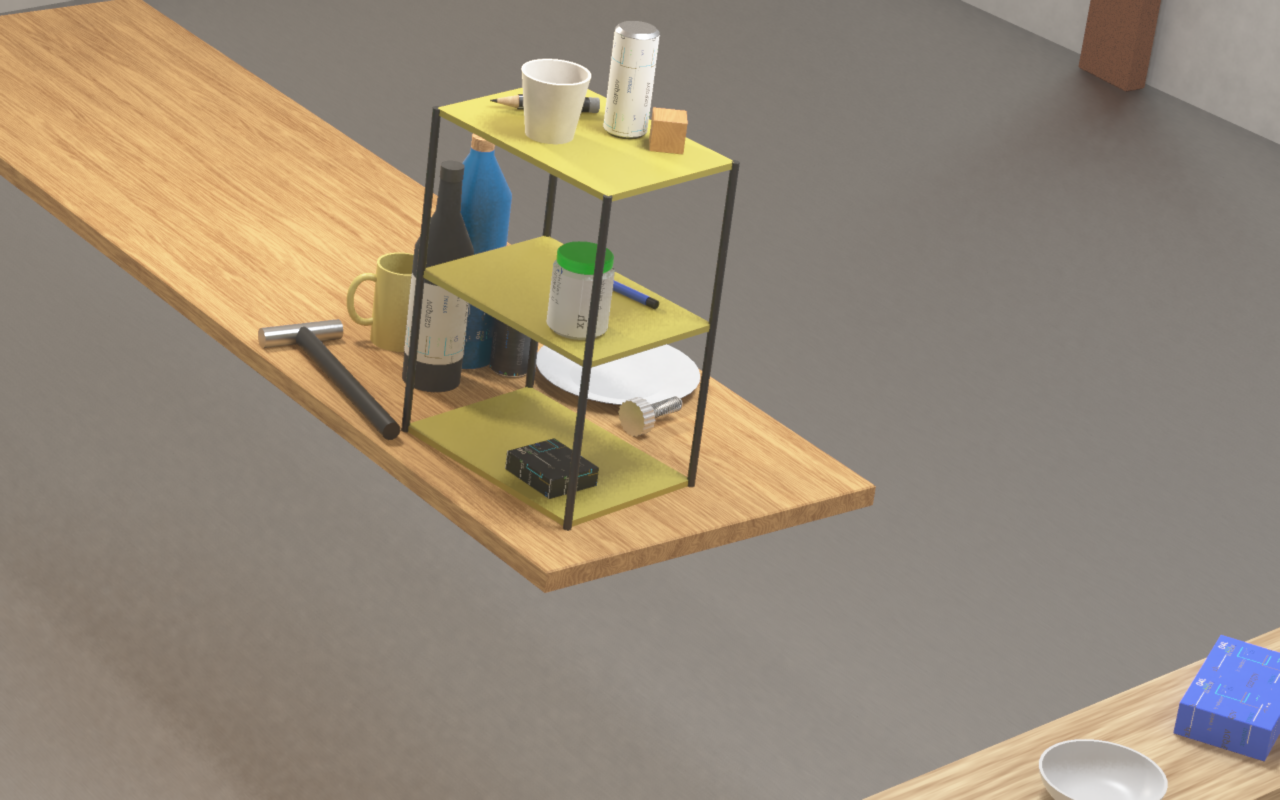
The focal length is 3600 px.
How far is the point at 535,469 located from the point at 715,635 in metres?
1.066

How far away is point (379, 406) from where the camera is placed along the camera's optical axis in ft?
14.813

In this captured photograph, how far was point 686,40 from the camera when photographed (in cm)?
767.5

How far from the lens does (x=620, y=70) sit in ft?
14.014

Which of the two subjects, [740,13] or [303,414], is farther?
[740,13]

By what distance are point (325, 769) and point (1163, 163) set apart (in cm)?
301.5

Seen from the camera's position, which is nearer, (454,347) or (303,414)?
(454,347)

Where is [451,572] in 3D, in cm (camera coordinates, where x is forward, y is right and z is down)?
(547.1, -28.7, 26.2)

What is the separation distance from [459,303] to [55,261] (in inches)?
74.89

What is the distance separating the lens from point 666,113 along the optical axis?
428.9 cm

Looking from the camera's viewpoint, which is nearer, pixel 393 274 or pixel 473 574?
pixel 393 274

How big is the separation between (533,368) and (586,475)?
278mm

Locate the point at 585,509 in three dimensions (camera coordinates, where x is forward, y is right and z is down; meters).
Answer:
(4.368, -0.066, 0.133)

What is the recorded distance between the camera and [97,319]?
6117mm

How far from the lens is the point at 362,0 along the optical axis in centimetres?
766.3

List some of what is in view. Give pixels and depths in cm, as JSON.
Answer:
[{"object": "mug", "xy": [386, 300], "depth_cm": 469.4}, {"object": "hammer", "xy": [331, 366], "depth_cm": 460.8}]

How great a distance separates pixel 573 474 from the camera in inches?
169.24

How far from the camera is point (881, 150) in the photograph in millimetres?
7237
